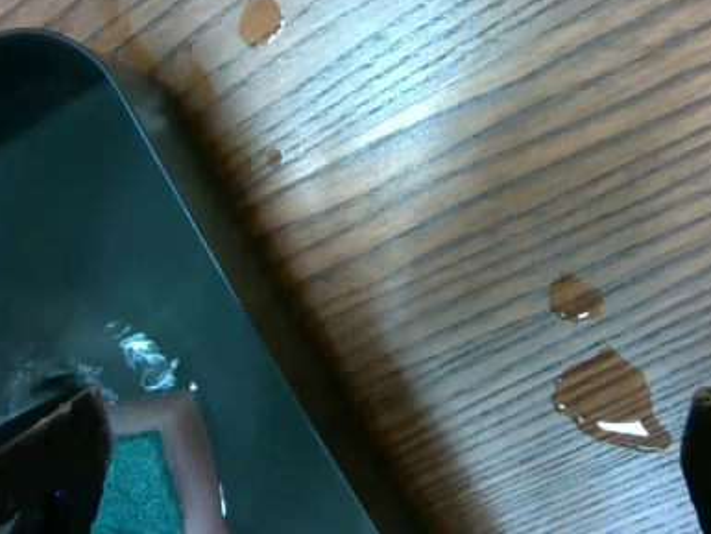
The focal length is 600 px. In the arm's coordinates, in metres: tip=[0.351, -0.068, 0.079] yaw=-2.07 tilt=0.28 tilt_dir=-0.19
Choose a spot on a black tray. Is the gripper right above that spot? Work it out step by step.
Black tray: at (23, 222)
Going straight down, the gripper lands at: (419, 270)
Error right in the picture ≈ -0.124 m
Error up in the picture ≈ 0.011 m
Picture right, in the arm's axes = (cos(yaw), sin(yaw)) = (cos(-2.07), sin(-2.07)) = (-0.479, -0.878)
Picture up, in the arm's axes = (-sin(yaw), cos(yaw)) = (0.878, -0.479)
Move = error right × picture right + error up × picture up = -0.124 × (-0.479, -0.878) + 0.011 × (0.878, -0.479) = (0.069, 0.104) m
Goal = tip + move = (0.351, -0.068) + (0.069, 0.104) = (0.420, 0.036) m
Distance to move = √(0.069² + 0.104²) = 0.125 m
Lined up (within 0.02 m)? 0.125 ≥ 0.02, so no
